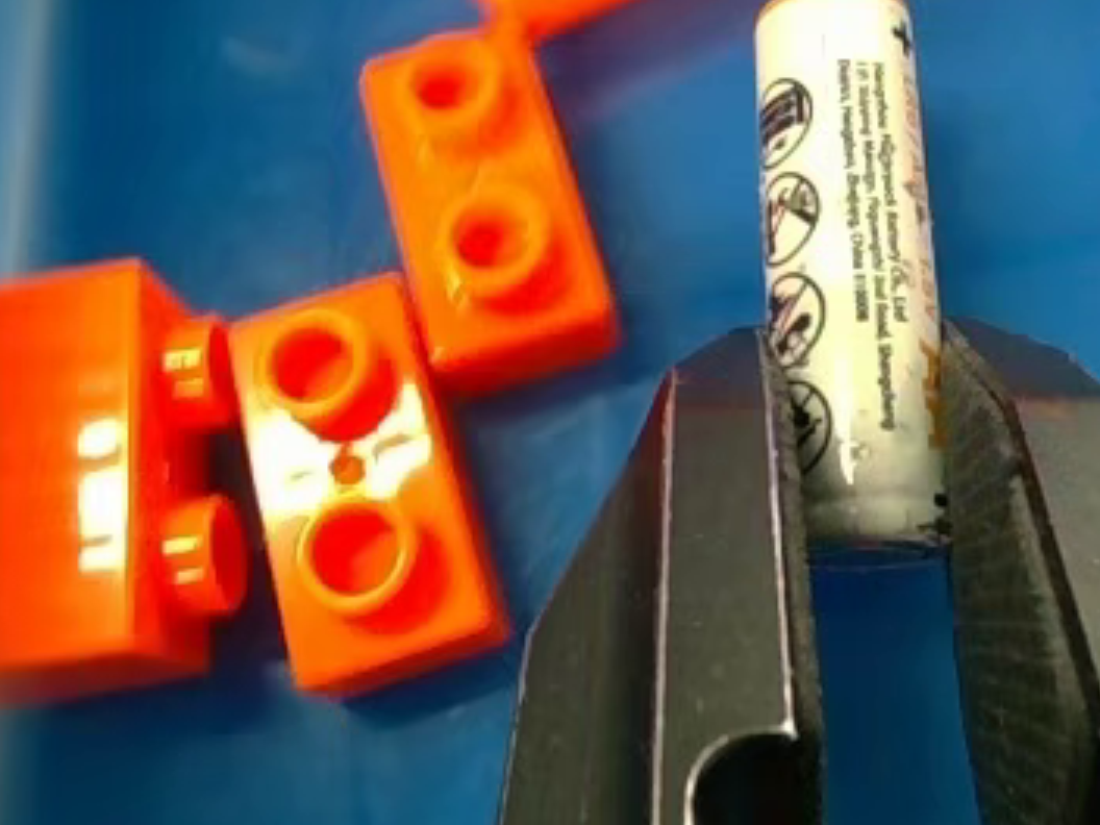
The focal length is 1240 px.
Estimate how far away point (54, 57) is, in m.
0.135
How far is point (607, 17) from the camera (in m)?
0.135
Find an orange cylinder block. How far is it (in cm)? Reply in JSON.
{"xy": [64, 548], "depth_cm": 9.8}
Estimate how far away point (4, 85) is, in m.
0.130
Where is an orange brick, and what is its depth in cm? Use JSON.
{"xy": [514, 301], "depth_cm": 11.0}
